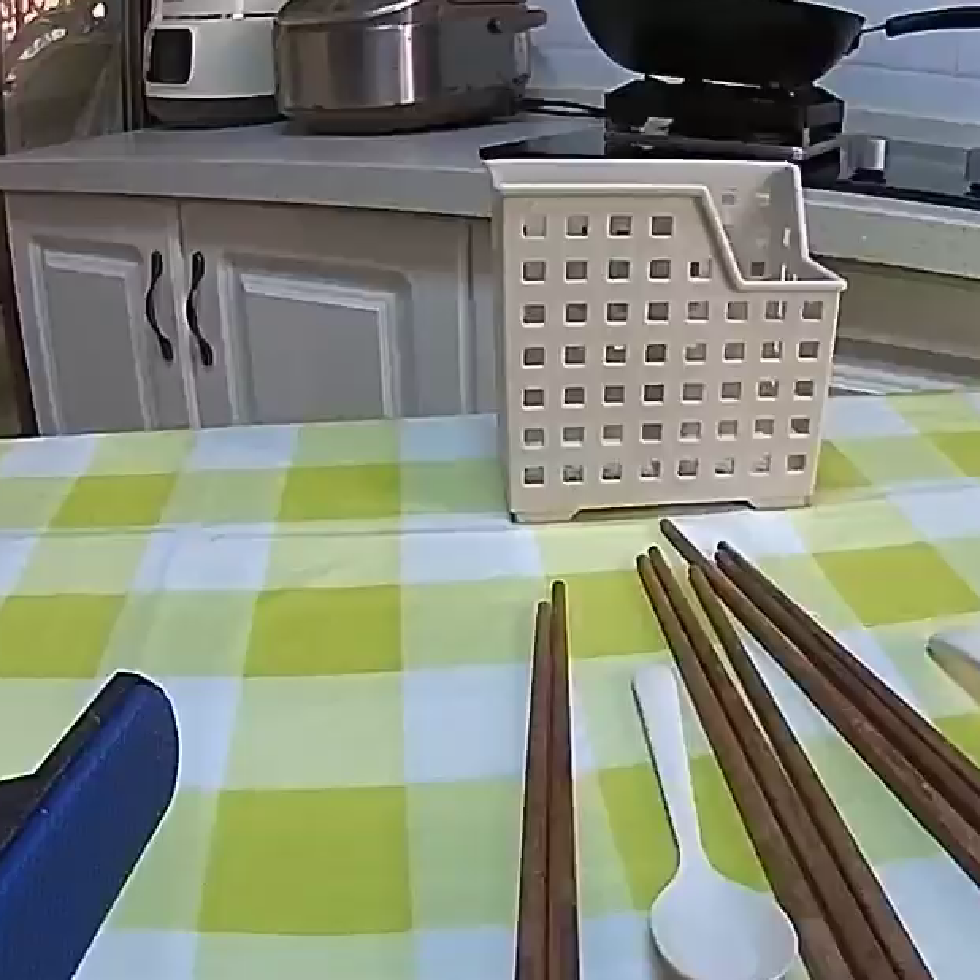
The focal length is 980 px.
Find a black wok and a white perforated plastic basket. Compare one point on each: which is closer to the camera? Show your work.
Black wok: pixel (657, 30), depth ≈ 89.1 cm
White perforated plastic basket: pixel (665, 295), depth ≈ 39.0 cm
Depths: 39.0 < 89.1
Closer: white perforated plastic basket
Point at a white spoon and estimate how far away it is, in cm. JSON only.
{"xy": [727, 939], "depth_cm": 21.3}
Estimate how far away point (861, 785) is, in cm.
26.9
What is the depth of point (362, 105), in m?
1.079
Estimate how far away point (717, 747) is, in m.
0.283
